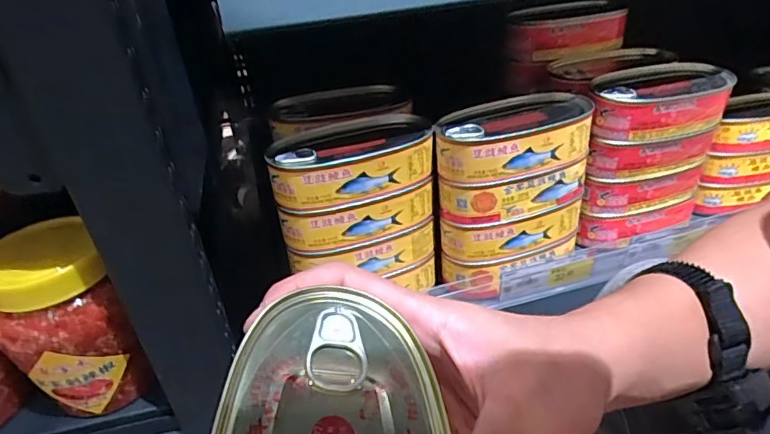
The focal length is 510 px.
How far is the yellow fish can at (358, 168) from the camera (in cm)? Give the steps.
Opposite edges: (269, 179), (433, 142)
Actual size ≈ 15.0 cm
Size in pixels = √((433 - 269)² + (179 - 142)²) = 168 px
Depth = focal length · actual size / size in pixels = 510 · 15.0 / 168 = 45.5 cm
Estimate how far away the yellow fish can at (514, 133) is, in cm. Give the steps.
Opposite edges: (435, 153), (592, 119)
Actual size ≈ 14.7 cm
Size in pixels = √((592 - 435)² + (153 - 119)²) = 161 px
Depth = focal length · actual size / size in pixels = 510 · 14.7 / 161 = 46.6 cm
